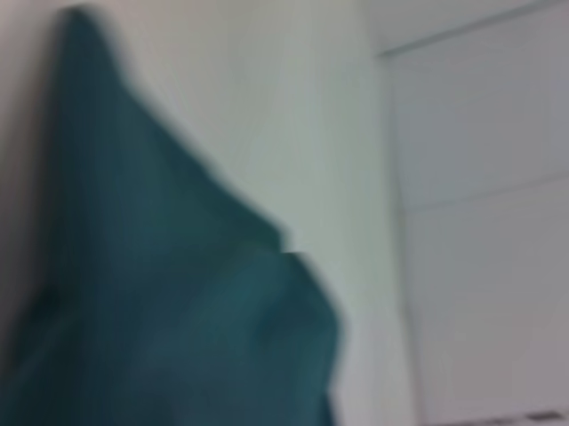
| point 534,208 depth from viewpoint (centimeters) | 87 |
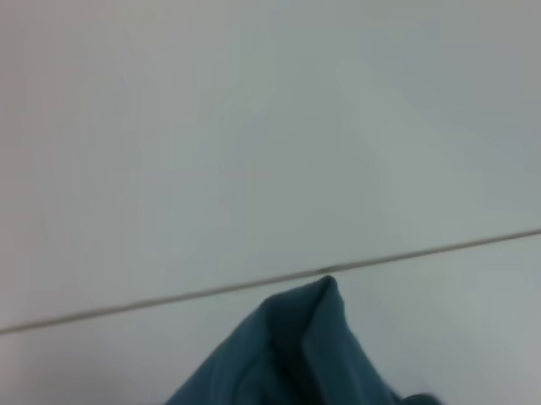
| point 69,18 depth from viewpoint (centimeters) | 49 |
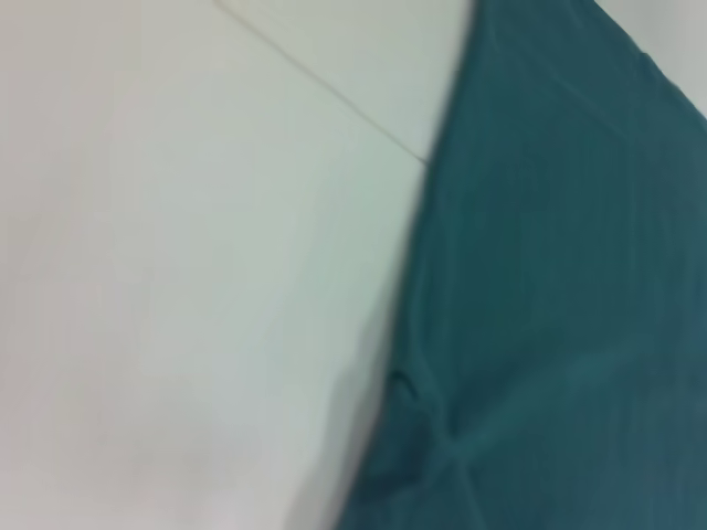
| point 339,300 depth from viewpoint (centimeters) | 27 |
